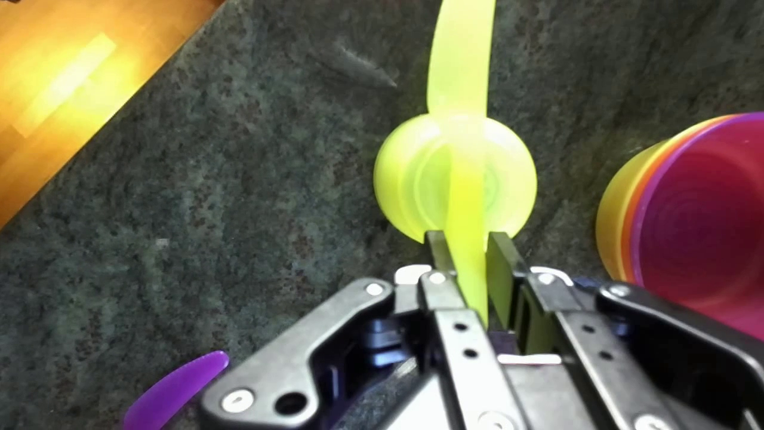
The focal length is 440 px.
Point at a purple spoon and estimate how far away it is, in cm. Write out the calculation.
Position in the image: (157, 405)
Edge pixels: (162, 378), (186, 403)
Size in pixels = √((186 − 162)² + (403 − 378)²) = 35 px
True size ≈ 2.1 cm
Depth = focal length × true size ÷ size in pixels = 440 × 2.1 ÷ 35 = 26.4 cm
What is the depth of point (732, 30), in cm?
25.2
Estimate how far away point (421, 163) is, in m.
0.17
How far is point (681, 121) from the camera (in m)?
0.26
